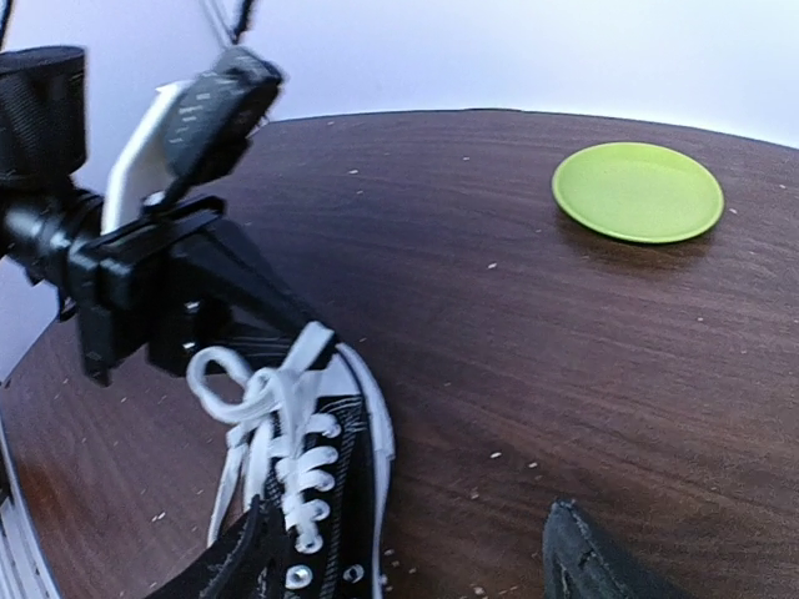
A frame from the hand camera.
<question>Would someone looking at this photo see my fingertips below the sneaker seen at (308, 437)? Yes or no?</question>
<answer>yes</answer>
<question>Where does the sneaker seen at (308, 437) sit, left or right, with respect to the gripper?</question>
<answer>left</answer>
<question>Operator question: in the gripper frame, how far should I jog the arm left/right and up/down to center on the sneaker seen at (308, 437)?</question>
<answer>4.9 cm left; 5.5 cm down</answer>
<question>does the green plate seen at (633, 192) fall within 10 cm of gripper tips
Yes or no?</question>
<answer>no</answer>
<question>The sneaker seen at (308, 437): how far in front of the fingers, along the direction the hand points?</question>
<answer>9.0 cm</answer>
